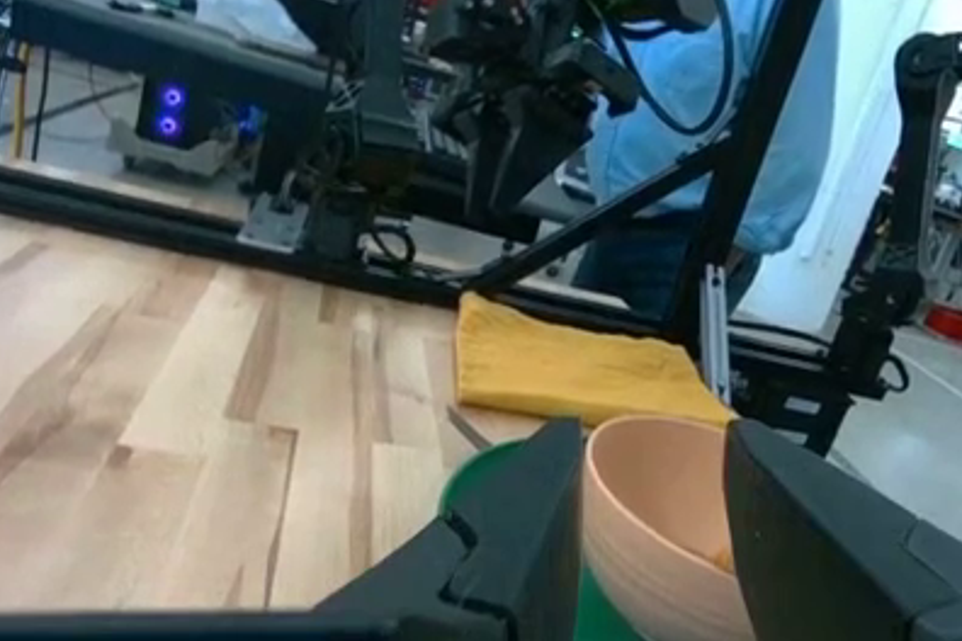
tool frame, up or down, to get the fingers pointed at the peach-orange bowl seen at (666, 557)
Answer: Down.
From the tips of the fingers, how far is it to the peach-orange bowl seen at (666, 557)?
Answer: 22.0 cm.
